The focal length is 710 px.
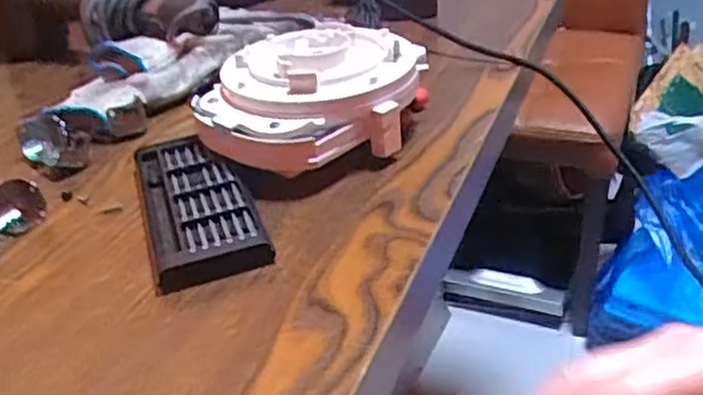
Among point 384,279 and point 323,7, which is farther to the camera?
point 323,7

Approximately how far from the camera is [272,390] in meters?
0.319

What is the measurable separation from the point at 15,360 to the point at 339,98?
236mm

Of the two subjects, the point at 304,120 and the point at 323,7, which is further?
the point at 323,7

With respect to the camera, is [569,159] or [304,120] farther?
[569,159]

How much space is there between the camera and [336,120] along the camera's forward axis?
0.455m

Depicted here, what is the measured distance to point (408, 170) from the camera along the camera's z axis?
0.474 metres

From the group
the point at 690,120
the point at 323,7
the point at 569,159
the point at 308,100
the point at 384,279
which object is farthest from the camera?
the point at 690,120

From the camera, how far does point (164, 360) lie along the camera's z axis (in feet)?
1.126

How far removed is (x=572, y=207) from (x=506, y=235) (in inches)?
5.49

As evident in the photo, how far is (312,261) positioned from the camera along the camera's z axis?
0.398m

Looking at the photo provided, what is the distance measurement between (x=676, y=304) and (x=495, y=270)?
0.366m

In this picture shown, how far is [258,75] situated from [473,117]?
16.5cm

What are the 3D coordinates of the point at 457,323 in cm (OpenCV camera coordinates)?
(20.1, 23.9, 135.6)

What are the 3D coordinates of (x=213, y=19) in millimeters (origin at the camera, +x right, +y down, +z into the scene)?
(-122, -158, 634)

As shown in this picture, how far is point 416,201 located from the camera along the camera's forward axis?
44.1 centimetres

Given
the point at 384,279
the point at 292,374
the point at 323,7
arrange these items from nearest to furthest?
the point at 292,374, the point at 384,279, the point at 323,7

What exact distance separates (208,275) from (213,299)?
0.016 meters

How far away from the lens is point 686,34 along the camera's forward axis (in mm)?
1612

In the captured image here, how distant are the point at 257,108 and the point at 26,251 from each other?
0.543 feet

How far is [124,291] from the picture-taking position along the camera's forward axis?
15.36 inches

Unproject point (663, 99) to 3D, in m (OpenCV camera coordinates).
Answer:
(0.669, -0.211, 1.530)

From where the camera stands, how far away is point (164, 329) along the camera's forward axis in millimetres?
363
